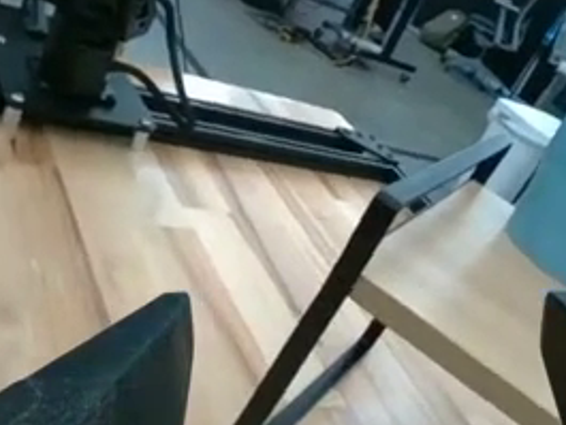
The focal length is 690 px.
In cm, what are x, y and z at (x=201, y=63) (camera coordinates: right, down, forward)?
(-38.7, -72.1, 334.0)

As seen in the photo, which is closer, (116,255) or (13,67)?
(116,255)

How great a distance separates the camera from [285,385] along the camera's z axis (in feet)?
0.962

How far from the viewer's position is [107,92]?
60.2 centimetres

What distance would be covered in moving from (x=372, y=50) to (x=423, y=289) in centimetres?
469.5

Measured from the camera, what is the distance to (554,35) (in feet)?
15.473

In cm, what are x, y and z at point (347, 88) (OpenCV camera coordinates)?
(37.6, -72.1, 400.9)

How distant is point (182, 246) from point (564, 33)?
4881mm

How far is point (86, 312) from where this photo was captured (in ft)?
1.337

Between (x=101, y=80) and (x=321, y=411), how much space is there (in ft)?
1.092

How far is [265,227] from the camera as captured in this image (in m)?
0.587

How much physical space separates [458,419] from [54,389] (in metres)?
0.444

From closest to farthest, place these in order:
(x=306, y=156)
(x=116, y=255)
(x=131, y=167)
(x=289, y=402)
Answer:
1. (x=289, y=402)
2. (x=116, y=255)
3. (x=131, y=167)
4. (x=306, y=156)

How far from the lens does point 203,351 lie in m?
0.422

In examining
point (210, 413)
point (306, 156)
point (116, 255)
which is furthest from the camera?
point (306, 156)

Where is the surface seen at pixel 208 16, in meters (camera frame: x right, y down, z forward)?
(-0.441, -1.169, 4.115)

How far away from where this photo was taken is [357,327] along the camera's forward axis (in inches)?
20.28

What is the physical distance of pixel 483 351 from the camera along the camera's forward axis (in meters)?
0.261

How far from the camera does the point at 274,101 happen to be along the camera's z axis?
852 mm

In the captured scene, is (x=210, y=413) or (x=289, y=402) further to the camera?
(x=289, y=402)

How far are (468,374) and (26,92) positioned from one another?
0.428 metres

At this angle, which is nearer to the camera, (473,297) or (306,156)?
(473,297)

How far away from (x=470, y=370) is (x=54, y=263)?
0.276 metres
